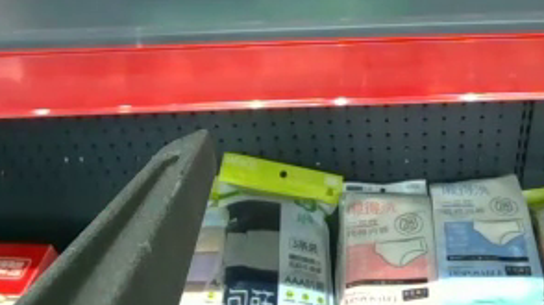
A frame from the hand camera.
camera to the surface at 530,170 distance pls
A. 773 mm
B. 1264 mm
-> A
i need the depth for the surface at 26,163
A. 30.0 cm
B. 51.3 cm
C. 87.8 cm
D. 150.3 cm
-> C
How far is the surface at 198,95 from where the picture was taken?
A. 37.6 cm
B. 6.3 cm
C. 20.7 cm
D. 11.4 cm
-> A
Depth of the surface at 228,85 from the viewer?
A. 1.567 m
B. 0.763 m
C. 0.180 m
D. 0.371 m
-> D
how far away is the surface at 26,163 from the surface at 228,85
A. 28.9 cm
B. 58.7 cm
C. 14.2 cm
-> B
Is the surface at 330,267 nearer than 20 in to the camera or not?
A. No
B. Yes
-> A
